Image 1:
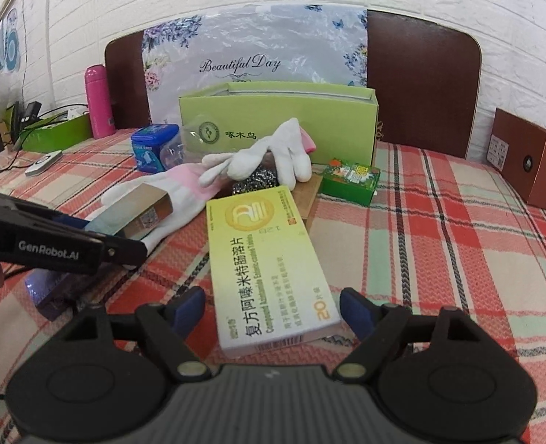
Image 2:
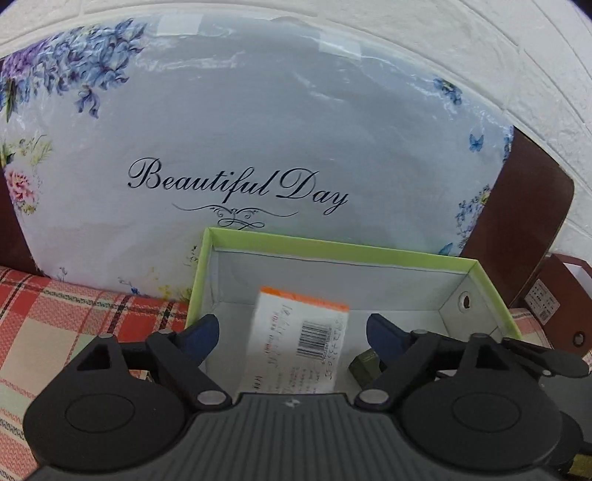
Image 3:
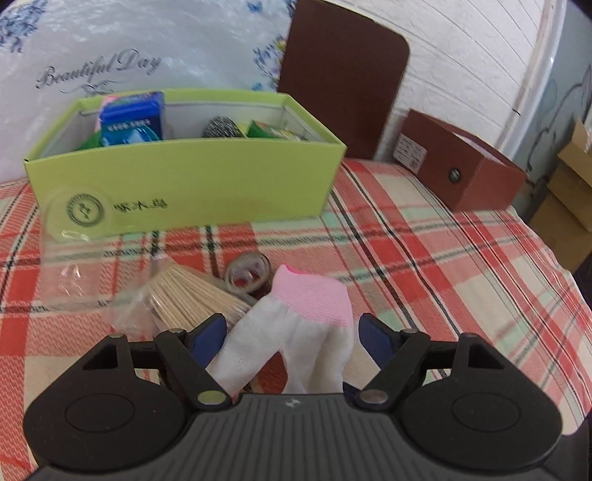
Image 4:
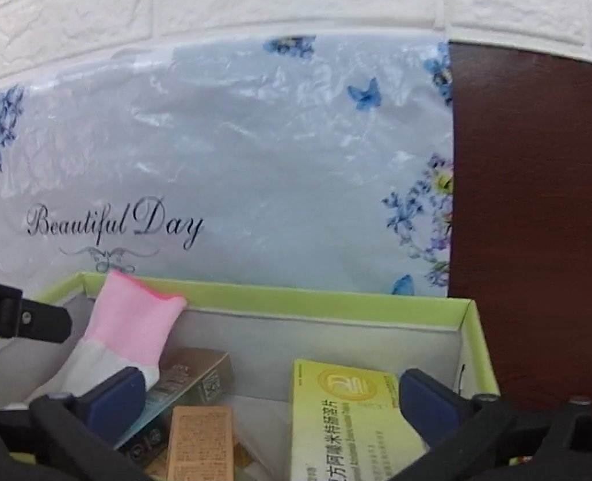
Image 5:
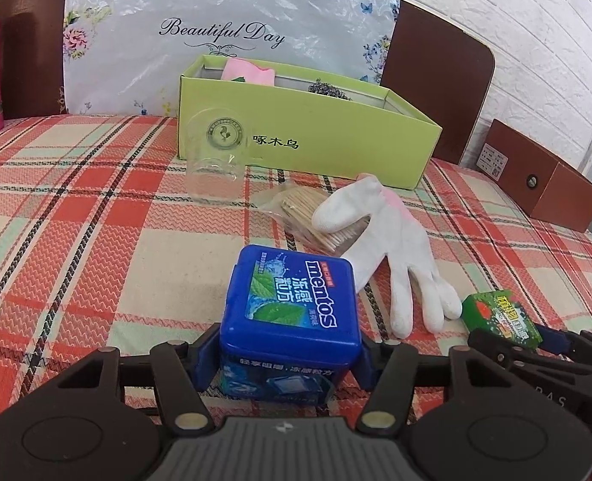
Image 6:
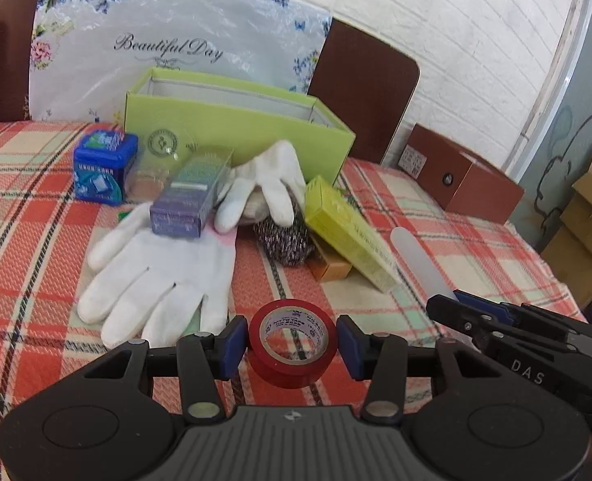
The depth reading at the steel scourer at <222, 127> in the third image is 26.5 centimeters.
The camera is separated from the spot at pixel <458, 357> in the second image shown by 8.1 centimeters.
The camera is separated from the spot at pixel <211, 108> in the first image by 34.7 centimeters.
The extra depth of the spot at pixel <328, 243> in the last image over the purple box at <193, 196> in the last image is 5.6 centimeters.
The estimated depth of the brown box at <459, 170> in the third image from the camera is 36.1 centimeters.
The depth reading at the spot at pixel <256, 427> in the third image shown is 5.0 centimeters.
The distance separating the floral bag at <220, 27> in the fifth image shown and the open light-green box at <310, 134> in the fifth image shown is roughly 22.0 centimeters.
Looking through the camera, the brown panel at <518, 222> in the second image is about 24.6 centimeters away.
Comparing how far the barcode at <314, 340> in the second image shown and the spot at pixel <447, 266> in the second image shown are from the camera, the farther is the spot at pixel <447, 266> in the second image shown.
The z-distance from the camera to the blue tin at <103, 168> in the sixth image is 22.2 centimeters.
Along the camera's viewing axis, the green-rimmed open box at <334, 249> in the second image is 22.4 centimeters out.
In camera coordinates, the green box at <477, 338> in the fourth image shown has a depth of 19.8 centimeters.
